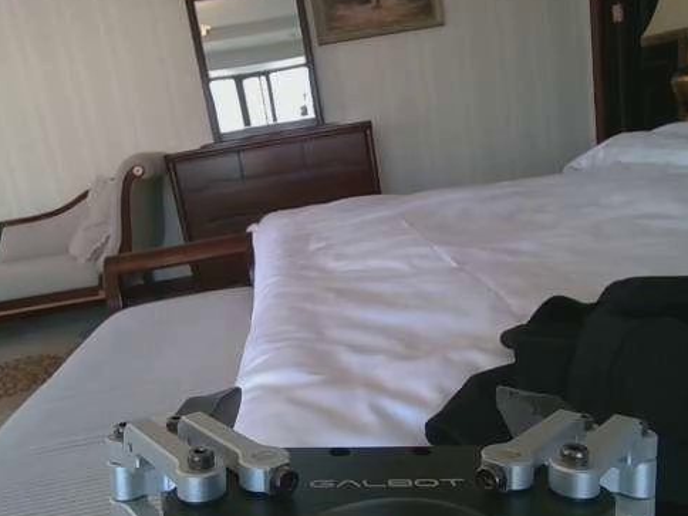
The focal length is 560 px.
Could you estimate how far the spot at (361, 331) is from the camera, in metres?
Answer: 0.634 m.
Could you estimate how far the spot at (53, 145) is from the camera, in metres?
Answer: 3.455 m.
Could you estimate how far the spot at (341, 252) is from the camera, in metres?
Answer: 1.069 m.
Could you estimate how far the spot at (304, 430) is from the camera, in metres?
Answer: 0.429 m.
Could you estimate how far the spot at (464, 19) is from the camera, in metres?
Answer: 3.574 m.
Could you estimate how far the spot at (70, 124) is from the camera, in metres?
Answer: 3.442 m.
